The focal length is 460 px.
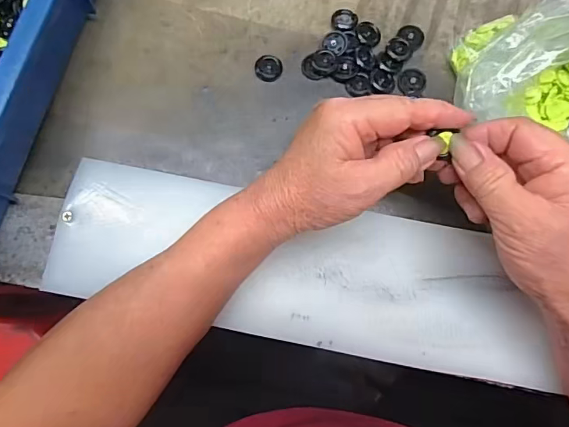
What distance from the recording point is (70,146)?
1.032ft

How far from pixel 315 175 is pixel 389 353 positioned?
0.452 feet

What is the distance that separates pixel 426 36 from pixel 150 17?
21.2 centimetres

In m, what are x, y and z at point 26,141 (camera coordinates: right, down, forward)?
(-0.172, -0.048, 0.291)

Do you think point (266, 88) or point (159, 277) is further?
point (266, 88)

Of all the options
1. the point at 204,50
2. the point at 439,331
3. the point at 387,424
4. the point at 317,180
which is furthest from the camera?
the point at 387,424

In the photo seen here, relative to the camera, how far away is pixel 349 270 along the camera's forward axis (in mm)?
311

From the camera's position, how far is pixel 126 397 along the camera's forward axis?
0.24 meters

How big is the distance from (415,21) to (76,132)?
269 mm

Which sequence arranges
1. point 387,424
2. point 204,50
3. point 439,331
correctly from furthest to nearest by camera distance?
point 387,424
point 204,50
point 439,331

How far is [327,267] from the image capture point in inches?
12.17

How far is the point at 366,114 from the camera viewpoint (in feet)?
0.78

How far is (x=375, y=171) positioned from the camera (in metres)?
0.24

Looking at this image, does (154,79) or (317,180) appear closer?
(317,180)

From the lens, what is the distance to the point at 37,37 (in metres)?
0.25

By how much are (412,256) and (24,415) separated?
0.799ft

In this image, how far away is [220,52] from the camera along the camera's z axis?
1.113ft

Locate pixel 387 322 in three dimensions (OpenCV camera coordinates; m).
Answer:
(0.067, 0.071, 0.308)

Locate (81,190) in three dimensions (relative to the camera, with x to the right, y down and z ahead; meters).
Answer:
(-0.139, -0.016, 0.303)

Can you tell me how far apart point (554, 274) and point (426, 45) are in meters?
0.20

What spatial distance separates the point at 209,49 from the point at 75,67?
0.327ft

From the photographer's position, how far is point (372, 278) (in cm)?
31.2

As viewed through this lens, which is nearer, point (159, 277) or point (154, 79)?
point (159, 277)
